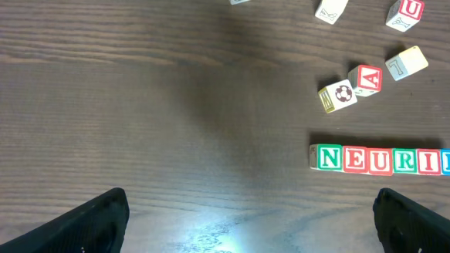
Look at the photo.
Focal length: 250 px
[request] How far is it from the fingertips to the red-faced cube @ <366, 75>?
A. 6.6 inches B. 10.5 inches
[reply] B
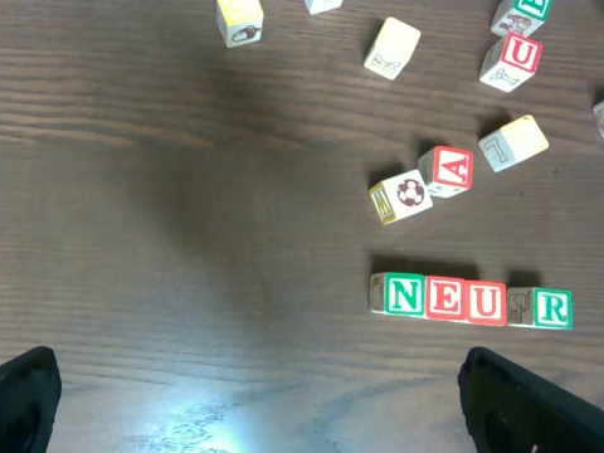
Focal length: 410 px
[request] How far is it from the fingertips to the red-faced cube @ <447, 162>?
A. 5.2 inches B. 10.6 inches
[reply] B
